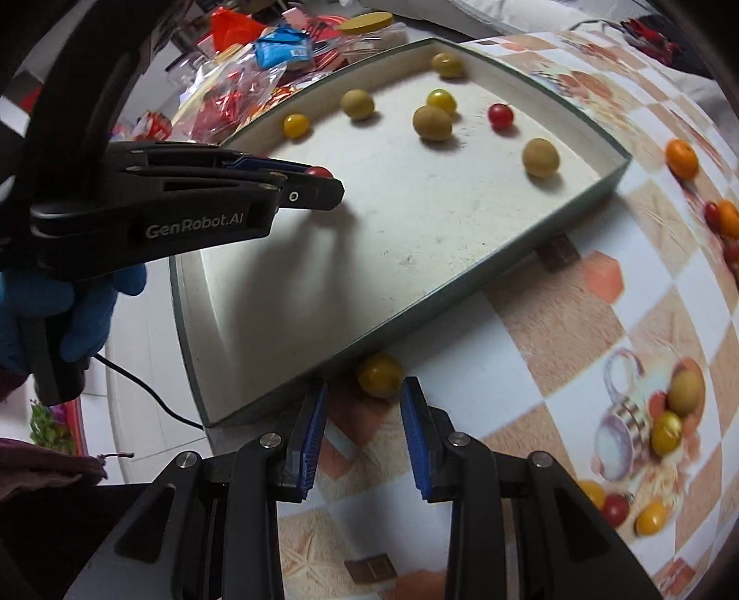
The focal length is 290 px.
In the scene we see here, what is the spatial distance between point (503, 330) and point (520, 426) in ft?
0.160

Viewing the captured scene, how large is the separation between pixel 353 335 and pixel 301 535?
125 mm

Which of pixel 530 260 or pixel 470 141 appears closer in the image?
pixel 530 260

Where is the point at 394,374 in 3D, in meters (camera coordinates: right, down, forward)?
(0.015, 0.028, 0.131)

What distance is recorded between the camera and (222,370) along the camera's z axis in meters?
0.158

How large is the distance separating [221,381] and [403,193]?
0.158 metres

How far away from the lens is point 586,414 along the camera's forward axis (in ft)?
0.341

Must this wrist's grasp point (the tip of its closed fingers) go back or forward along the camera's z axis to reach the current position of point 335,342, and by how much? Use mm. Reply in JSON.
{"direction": "forward", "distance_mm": 19}

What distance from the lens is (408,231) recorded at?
0.497 feet

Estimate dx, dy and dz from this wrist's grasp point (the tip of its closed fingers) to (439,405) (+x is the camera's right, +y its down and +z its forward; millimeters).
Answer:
(36, 8, 1)

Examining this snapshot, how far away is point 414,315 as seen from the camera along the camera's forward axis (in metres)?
0.123

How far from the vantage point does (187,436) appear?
0.927 meters

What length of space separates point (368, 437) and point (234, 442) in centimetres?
8.9

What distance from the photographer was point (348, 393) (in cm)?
14.5

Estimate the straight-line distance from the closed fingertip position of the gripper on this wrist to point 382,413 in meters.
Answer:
0.018

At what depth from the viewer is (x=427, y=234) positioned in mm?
148

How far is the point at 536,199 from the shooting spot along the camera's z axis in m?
0.135

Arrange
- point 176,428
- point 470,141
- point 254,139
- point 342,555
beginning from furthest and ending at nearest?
1. point 176,428
2. point 254,139
3. point 470,141
4. point 342,555

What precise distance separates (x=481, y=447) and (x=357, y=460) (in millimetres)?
81

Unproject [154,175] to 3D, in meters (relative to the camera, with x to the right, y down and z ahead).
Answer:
(-0.071, -0.048, 0.069)

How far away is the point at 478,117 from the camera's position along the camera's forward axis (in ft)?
0.524

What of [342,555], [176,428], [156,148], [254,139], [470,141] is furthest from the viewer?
[176,428]

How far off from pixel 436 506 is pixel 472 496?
0.266 ft

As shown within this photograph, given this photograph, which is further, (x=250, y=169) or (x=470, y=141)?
(x=470, y=141)

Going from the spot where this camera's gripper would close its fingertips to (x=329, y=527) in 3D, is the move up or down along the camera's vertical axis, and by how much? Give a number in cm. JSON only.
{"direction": "down", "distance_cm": 8.3}

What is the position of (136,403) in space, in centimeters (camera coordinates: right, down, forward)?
(-119.8, 46.8, 109.0)

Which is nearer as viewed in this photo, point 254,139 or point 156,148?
point 156,148
